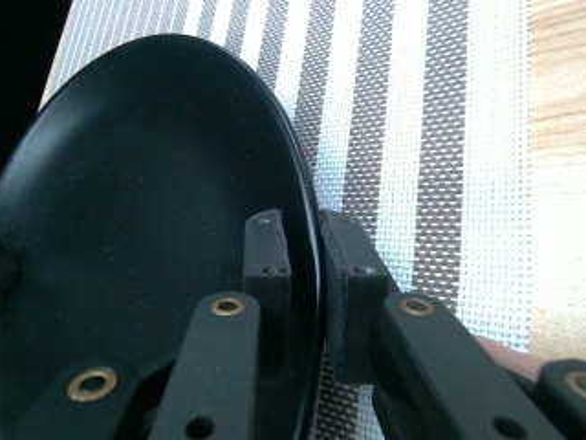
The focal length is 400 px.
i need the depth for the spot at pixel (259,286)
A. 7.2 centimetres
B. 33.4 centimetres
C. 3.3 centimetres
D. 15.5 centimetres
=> A
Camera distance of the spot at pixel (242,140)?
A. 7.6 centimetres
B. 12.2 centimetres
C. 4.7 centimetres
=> B
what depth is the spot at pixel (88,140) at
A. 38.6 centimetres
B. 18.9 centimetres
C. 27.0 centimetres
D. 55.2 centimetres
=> B
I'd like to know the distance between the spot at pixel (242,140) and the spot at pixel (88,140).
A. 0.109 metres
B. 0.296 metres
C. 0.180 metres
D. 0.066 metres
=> A
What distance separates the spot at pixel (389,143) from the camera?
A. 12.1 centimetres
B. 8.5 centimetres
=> A
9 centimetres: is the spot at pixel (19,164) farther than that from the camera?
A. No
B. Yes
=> B
